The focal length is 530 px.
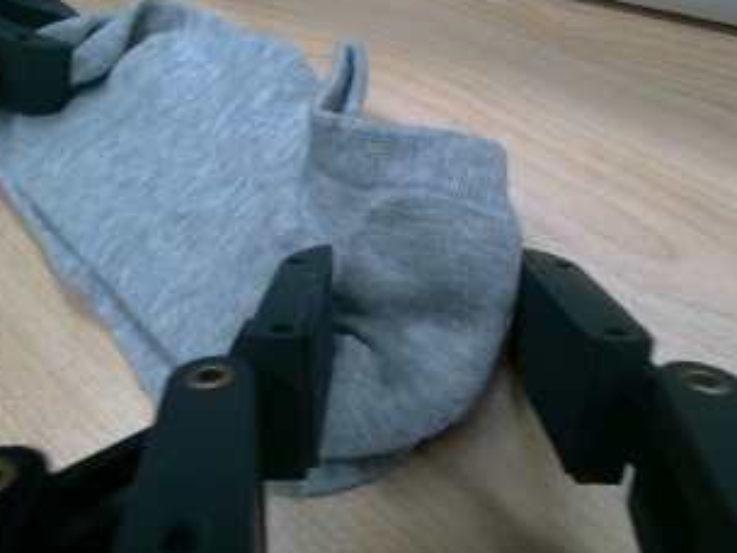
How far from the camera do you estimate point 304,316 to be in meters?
0.072

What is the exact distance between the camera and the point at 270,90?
0.138 meters

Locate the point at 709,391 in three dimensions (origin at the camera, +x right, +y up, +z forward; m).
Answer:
(0.041, -0.014, 0.062)

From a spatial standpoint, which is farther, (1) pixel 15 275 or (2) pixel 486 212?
(1) pixel 15 275

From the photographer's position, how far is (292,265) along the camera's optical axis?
88mm

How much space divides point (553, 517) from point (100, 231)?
114 millimetres

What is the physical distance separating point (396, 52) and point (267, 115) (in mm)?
52

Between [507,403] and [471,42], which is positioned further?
[471,42]

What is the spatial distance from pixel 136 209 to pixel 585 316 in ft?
0.341

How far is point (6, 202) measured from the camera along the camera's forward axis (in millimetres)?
154

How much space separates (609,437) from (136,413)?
0.091m

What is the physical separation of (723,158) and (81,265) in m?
0.154

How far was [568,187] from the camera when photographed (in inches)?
4.99

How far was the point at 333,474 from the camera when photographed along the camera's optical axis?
0.319ft

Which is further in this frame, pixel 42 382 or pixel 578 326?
pixel 42 382

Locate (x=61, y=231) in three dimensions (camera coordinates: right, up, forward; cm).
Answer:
(-7.4, 1.1, 12.8)

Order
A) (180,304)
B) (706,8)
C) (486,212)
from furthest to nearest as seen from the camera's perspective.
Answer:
1. (706,8)
2. (180,304)
3. (486,212)

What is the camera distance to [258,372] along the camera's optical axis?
6.9 cm

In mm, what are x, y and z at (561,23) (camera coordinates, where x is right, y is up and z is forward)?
(58, 76, 156)

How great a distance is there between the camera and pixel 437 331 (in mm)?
89

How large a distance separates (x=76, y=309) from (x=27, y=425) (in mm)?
28

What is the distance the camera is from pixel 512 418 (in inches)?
4.03

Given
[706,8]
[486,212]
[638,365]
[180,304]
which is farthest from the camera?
[706,8]
